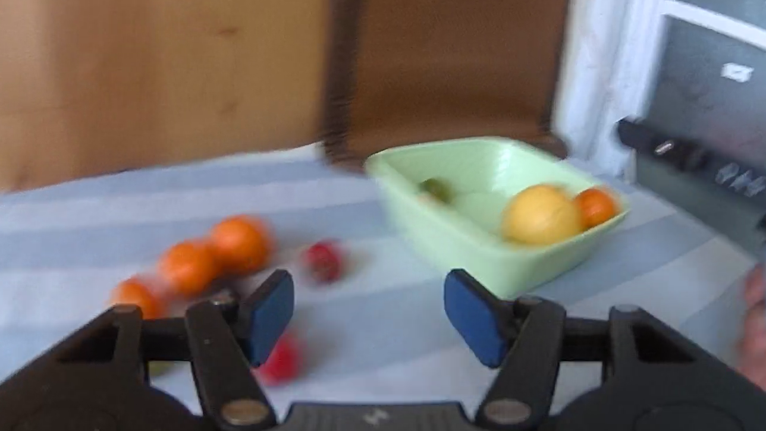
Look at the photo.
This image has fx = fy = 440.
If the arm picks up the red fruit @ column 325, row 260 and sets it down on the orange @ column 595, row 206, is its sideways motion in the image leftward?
No.

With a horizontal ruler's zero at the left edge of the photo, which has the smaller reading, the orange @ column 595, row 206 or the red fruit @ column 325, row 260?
The red fruit.

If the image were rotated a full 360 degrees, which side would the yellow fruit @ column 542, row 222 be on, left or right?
Right.

